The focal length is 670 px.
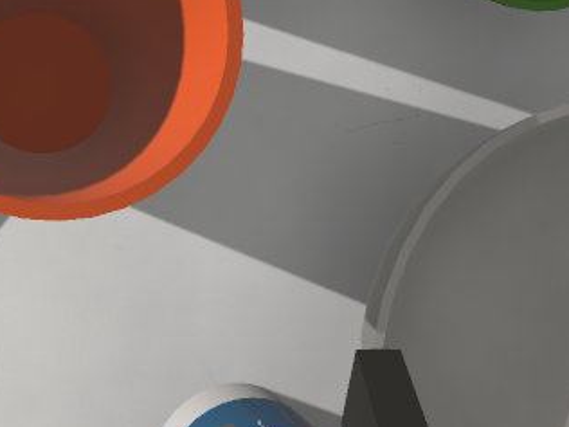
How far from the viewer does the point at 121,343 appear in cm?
20.9

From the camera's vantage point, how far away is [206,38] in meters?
0.132

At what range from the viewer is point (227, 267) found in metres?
0.220

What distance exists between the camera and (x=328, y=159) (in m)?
0.231

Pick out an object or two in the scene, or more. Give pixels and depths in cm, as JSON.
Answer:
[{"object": "cup", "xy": [42, 22], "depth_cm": 18.9}]

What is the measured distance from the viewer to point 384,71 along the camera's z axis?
0.237 metres

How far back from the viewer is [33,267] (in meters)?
0.197

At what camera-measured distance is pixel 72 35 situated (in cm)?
19.3

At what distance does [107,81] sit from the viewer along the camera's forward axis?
0.197 metres
